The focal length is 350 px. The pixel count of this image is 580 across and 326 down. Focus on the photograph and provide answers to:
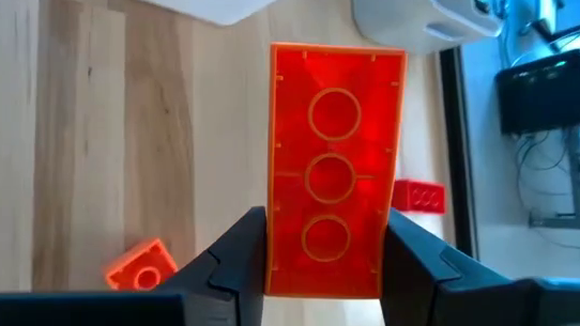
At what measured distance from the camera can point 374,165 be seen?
8.4cm

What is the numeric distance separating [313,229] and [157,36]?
186 mm

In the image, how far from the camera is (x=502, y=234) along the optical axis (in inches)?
90.28

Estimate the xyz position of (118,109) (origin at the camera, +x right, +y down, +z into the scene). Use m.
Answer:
(-0.101, -0.031, 0.200)

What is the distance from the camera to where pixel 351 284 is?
0.089 metres

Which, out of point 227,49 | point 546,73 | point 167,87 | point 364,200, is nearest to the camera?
point 364,200

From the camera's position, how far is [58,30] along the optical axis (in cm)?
18.5

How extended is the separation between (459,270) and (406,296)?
0.013 meters

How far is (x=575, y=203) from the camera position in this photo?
240.2cm

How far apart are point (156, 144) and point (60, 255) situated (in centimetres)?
7.9

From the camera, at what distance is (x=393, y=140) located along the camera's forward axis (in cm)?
8.3

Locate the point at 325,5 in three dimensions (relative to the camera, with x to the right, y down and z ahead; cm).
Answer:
(3.2, -14.3, 31.5)

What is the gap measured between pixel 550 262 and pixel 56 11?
3.417 meters

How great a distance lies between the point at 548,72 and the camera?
2.273 m

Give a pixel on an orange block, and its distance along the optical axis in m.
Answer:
(336,160), 0.084 m

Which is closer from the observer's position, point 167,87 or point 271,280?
point 271,280

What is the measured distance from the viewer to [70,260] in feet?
0.589
